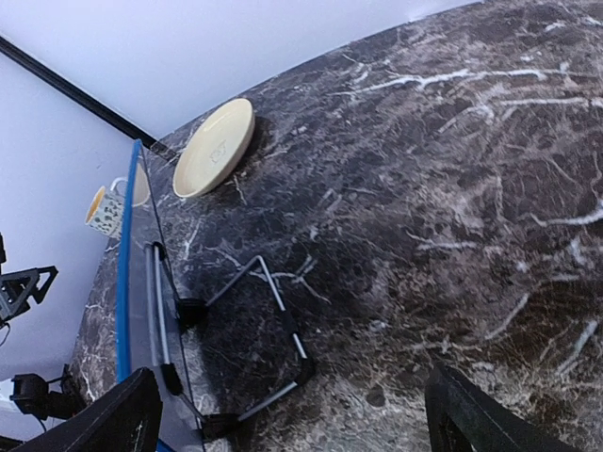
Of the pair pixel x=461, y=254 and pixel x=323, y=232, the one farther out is pixel x=323, y=232.
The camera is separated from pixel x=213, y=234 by 0.443 meters.
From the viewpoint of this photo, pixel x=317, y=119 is 0.406 meters away.
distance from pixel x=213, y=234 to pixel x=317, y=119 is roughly 0.213 meters
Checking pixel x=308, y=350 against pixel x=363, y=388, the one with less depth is pixel x=363, y=388.
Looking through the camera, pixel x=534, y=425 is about 0.134 meters away.
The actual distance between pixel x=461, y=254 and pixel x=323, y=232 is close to 0.137 meters.
